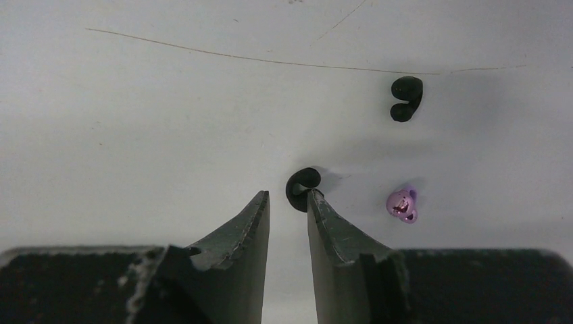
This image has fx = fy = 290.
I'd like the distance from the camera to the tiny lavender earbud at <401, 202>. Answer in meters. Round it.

around 0.20 m

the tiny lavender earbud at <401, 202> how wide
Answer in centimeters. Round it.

around 2 cm

